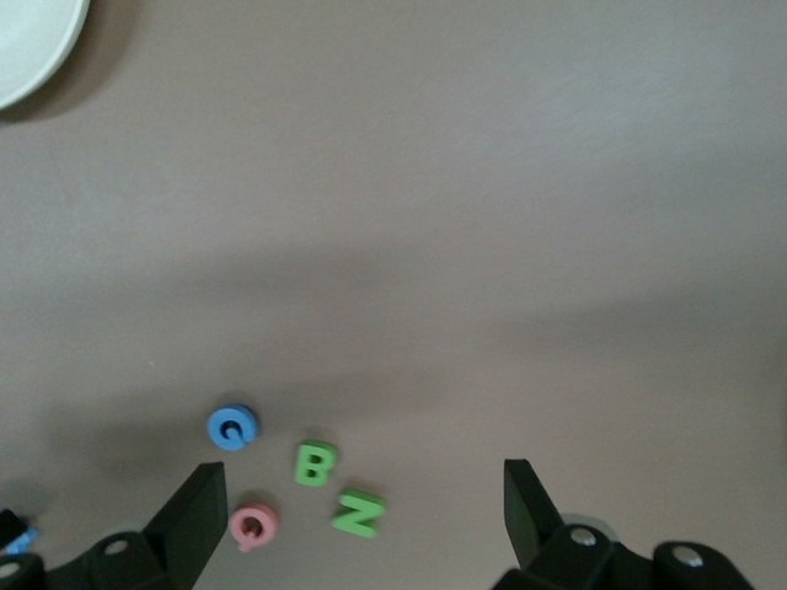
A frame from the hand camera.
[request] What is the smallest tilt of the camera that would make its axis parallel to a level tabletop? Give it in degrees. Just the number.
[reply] 78
